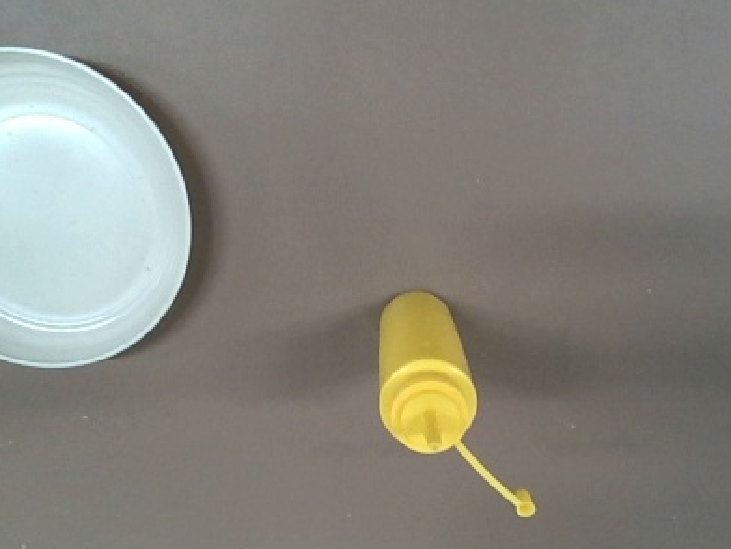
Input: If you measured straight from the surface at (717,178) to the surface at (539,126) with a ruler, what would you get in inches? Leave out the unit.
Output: 5
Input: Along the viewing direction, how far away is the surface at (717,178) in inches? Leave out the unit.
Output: 18
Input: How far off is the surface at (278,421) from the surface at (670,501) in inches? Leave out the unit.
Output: 11
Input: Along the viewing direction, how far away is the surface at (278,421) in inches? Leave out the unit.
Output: 20
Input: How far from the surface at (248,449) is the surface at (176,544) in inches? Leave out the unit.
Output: 4
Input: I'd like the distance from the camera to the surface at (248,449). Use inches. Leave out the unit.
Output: 20
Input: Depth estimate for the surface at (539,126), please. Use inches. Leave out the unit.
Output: 18
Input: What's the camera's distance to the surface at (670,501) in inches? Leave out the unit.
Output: 20
